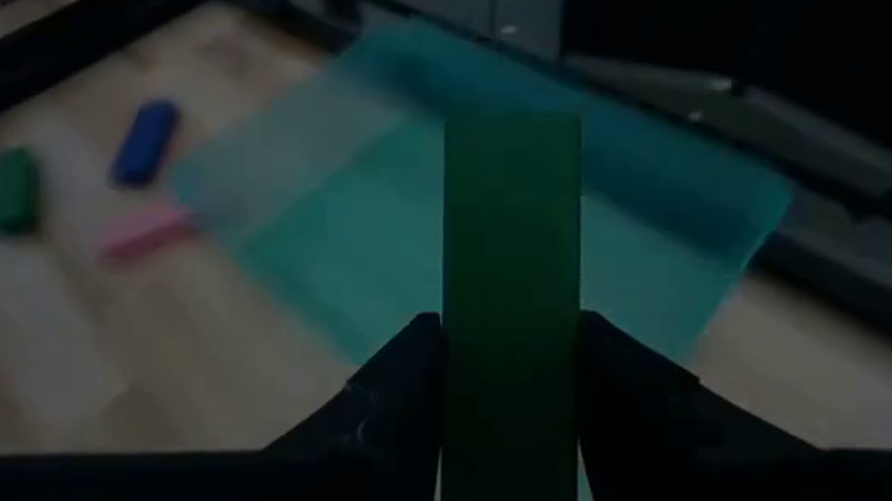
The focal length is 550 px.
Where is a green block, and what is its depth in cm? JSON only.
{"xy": [512, 220], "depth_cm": 9.4}
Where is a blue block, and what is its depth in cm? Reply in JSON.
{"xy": [143, 149], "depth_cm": 37.7}
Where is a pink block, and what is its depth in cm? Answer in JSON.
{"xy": [139, 234], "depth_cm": 33.4}
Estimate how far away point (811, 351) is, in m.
0.264
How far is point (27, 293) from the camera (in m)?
0.326
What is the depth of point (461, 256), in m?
0.094
